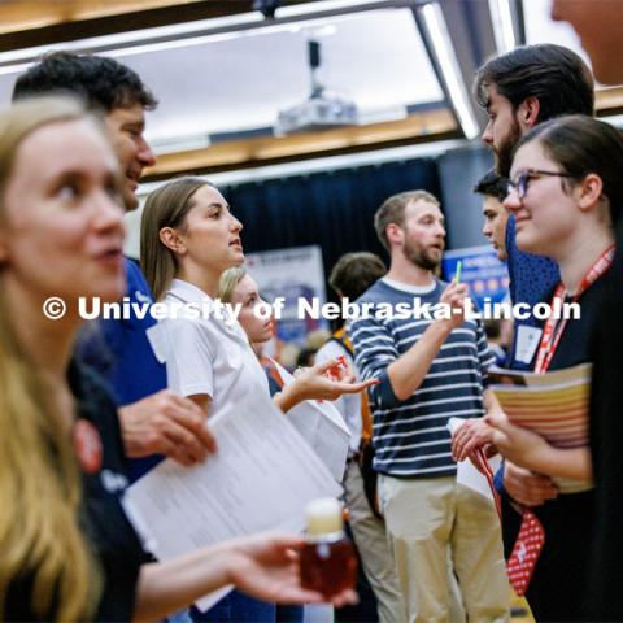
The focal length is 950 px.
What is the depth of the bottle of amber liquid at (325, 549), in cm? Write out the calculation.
Edges: (328, 497), (328, 601)
Actual span: about 12.6 cm
Span in pixels = 601 - 497 = 104 px
Distance from the camera = focal length * actual span / span in pixels = 950 * 12.6 / 104 = 115.1 cm
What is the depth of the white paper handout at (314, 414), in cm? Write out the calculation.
Edges: (272, 361), (347, 457)
Actual span: about 34.6 cm
Span in pixels = sqrt((347 - 272)^2 + (457 - 361)^2) = 122 px
Distance from the camera = focal length * actual span / span in pixels = 950 * 34.6 / 122 = 269.4 cm
